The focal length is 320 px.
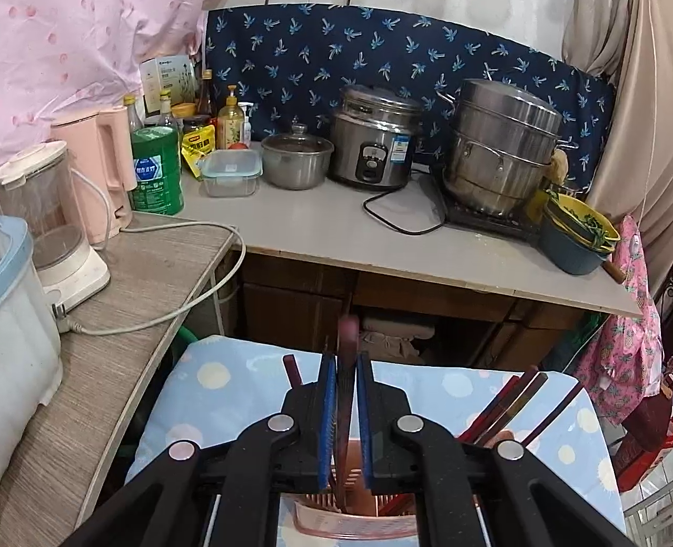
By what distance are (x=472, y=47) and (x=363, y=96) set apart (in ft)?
1.485

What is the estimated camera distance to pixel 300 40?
0.832 m

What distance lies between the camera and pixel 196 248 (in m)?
0.520

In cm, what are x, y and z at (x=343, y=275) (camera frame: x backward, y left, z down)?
(-76.0, -1.7, 0.4)

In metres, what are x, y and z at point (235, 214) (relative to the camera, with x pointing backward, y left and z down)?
(-0.678, 0.222, -0.129)

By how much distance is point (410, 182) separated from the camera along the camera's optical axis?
3.126 ft

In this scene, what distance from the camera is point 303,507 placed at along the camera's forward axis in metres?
0.177

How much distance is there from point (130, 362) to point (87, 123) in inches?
15.40

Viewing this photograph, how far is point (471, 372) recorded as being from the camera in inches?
17.97

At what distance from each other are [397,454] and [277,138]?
0.819 metres

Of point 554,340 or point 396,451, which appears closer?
point 396,451

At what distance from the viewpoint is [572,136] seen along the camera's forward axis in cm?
81.5

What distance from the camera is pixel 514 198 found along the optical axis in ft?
2.337

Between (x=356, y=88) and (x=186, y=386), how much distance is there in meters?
0.759

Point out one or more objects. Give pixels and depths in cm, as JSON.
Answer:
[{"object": "bench", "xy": [217, 377], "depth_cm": 40.6}, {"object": "pink perforated plastic utensil basket", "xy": [344, 519], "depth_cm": 18.3}, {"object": "dark red lacquered chopstick", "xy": [348, 340], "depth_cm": 11.4}]

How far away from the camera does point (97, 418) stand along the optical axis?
0.259 metres

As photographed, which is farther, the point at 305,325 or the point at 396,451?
the point at 305,325

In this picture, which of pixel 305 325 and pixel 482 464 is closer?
pixel 482 464
